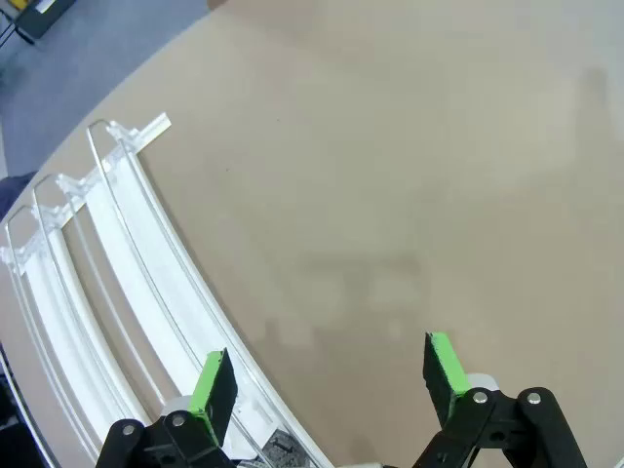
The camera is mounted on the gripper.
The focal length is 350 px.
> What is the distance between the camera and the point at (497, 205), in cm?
23.5
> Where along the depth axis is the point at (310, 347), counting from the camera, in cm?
24.1
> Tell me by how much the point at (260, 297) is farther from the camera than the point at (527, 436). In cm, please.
17.2
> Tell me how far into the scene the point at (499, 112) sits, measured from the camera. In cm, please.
24.2
